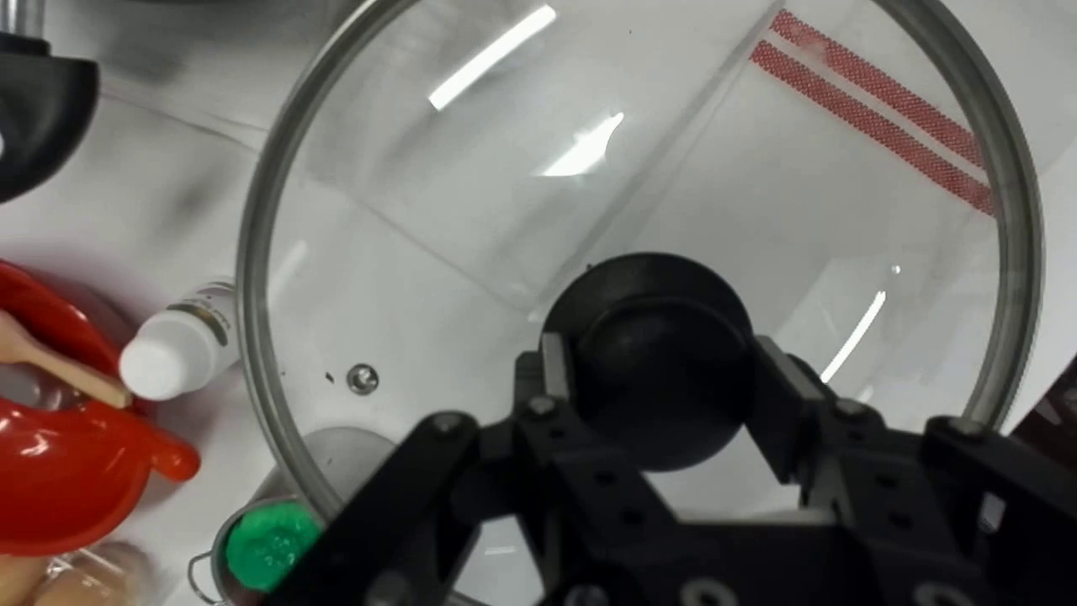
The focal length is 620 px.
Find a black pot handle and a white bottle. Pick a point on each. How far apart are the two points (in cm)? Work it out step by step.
Black pot handle: at (42, 119), depth ~ 19.3 cm
White bottle: at (172, 353), depth ~ 26.4 cm
Offset in the image plane ~ 7.9 cm
Depth offset = 26.4 - 19.3 = 7.1 cm
Straight-line distance = sqrt(offset in the image plane**2 + depth offset**2) = sqrt(7.9**2 + 7.1**2) = 10.6 cm
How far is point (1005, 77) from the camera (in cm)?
27.2
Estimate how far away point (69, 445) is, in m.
0.318
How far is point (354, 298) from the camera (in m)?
0.323
